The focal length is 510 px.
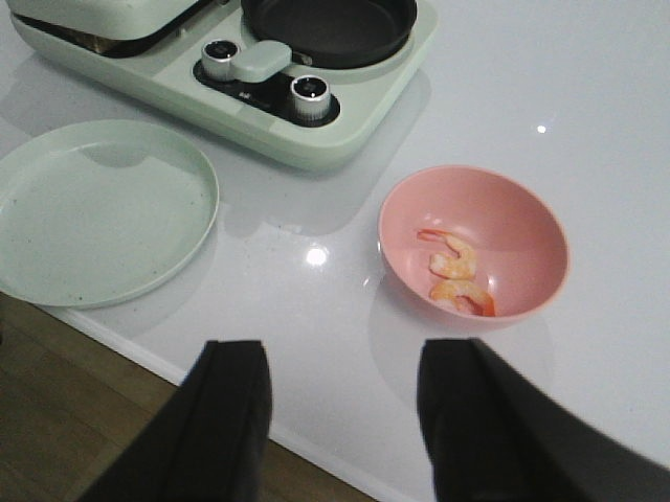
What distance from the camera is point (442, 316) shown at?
0.335 m

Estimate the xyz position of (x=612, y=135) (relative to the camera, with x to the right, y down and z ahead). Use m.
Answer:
(0.286, -0.105, 0.529)

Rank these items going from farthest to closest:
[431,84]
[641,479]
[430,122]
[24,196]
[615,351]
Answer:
[431,84] > [430,122] > [24,196] > [615,351] > [641,479]

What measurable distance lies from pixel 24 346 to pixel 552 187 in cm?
113.0

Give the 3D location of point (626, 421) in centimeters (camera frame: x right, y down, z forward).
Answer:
(20.0, 12.4, 35.2)

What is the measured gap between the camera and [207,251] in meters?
0.408

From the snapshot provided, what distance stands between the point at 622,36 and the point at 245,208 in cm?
52.9

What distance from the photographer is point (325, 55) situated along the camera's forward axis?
1.466 feet

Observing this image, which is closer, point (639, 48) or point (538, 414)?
point (538, 414)

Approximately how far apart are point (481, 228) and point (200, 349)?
23.5cm

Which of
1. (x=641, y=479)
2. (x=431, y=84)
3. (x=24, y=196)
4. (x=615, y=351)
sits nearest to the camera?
(x=641, y=479)

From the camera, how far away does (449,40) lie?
0.605 metres

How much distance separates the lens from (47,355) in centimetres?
112.8

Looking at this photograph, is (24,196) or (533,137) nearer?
(24,196)

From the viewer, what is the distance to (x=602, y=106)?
1.829 ft

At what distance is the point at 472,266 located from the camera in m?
0.405

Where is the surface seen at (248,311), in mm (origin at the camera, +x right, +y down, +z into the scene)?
(-62, 54, 381)

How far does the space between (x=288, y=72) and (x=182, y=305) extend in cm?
22.0

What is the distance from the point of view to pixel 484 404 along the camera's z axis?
0.091 meters

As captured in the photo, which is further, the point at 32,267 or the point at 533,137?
the point at 533,137

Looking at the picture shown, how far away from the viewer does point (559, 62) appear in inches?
23.55

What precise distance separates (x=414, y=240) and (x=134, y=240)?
8.67 inches

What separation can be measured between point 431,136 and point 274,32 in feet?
0.586
